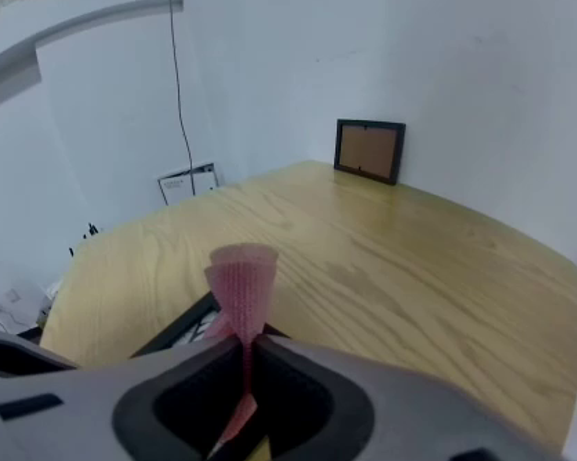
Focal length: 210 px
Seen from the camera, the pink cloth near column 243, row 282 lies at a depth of 104 mm.
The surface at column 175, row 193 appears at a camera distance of 890 mm.
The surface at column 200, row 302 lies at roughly 167 mm from the camera.
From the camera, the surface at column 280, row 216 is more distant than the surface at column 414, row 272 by 113 mm.
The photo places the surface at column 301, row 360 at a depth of 75 mm.
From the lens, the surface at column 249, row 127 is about 728 mm away.
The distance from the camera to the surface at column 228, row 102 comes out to 776 mm.
